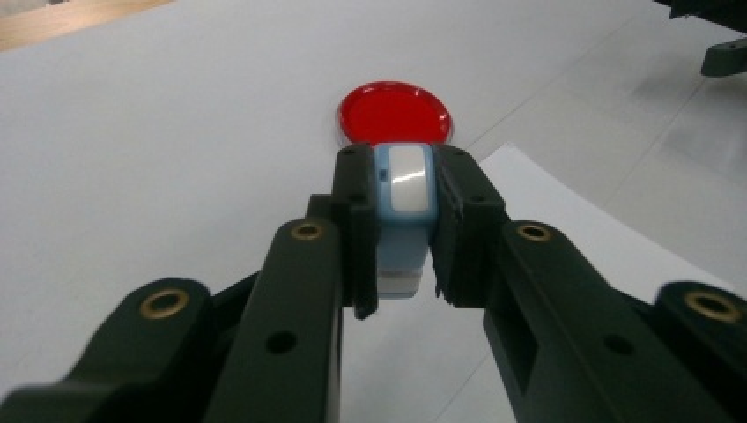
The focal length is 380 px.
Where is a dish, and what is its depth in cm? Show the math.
Pixel: (393, 113)
Edges: (338, 114), (448, 111)
Apparent size = sqrt((448 - 338)^2 + (114 - 111)^2) = 110 px
Physical size ≈ 7.5 cm
Depth = focal length * physical size / apparent size = 380 * 7.5 / 110 = 25.9 cm
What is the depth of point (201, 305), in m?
0.060
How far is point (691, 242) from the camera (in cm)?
23.3
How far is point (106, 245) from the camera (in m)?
0.195
